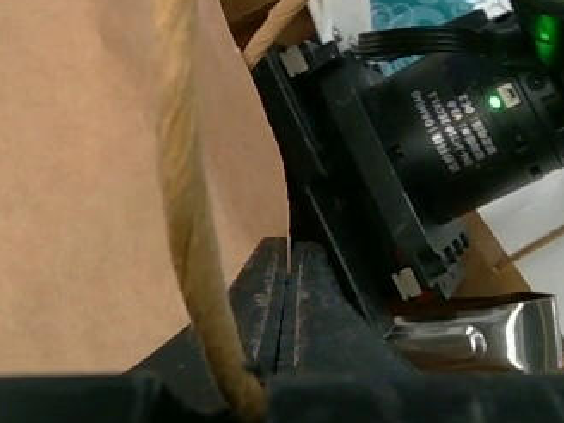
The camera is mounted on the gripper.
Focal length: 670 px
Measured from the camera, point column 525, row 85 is 20.2 centimeters away.
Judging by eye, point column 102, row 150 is 20.2 centimeters from the camera.
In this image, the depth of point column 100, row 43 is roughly 20.6 centimeters.
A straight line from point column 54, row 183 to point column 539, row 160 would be 15.1 centimeters long.
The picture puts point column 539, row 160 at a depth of 21.1 centimeters.
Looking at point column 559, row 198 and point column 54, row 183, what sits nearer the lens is point column 54, row 183.
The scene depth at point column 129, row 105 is 20.0 centimeters.
